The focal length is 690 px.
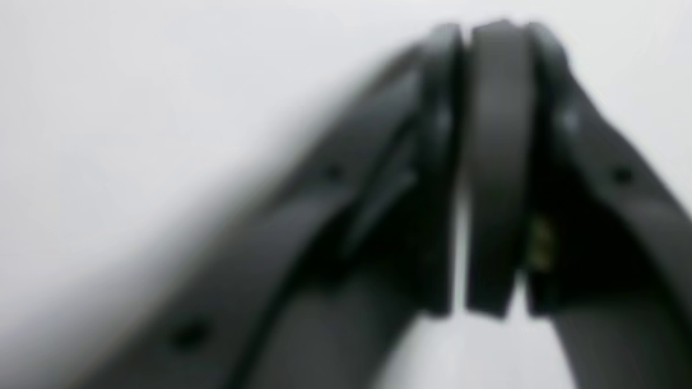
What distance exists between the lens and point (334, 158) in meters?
0.092

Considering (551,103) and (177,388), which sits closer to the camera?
(177,388)

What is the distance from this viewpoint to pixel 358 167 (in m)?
0.090

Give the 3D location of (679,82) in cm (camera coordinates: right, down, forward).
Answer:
(7.3, -2.4, 13.9)

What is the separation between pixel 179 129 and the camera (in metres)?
0.117

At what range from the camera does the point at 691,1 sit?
0.436 ft

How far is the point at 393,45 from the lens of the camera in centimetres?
12.0

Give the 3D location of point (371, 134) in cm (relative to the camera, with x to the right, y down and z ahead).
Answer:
(0.4, -0.8, 9.5)

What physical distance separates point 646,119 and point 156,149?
97mm

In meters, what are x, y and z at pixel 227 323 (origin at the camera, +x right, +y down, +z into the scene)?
(-0.010, 0.012, 0.070)

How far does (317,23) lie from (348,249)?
0.047m

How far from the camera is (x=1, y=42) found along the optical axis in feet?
0.350

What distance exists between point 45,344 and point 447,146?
7.4 cm

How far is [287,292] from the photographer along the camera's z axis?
2.91 inches

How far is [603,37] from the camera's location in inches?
5.14

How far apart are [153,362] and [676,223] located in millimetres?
55

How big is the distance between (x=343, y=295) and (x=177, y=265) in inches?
1.88

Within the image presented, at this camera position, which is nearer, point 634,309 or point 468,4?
point 634,309

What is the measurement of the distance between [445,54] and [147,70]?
0.046 meters

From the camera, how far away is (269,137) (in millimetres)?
121

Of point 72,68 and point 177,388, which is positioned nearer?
point 177,388
